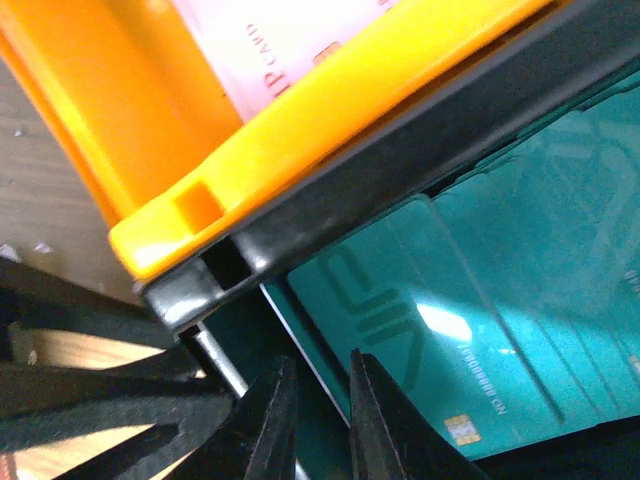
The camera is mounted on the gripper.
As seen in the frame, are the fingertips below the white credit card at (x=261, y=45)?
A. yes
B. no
A. yes
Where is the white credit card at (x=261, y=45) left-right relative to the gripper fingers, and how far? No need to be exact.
left 0.02 m
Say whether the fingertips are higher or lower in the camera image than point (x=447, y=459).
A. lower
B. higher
B. higher
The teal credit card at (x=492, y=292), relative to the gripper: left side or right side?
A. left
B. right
B. right
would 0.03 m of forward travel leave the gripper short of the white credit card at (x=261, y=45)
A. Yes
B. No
A. Yes
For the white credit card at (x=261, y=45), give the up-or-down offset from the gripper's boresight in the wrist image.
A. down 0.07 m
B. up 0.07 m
B. up 0.07 m
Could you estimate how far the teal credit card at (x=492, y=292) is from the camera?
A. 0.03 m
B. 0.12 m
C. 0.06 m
B. 0.12 m
